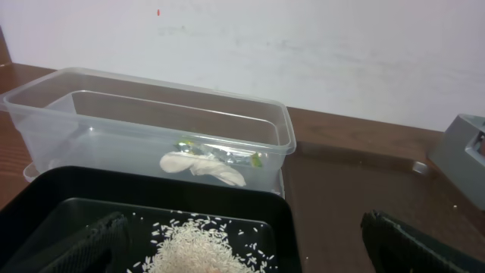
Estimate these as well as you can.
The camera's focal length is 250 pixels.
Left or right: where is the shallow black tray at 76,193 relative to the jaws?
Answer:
Pretty sure it's left.
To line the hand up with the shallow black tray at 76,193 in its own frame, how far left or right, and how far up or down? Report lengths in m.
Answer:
Shift 0.194 meters to the left and 0.112 meters down.
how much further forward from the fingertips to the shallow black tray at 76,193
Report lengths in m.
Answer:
I'd say 0.154 meters.
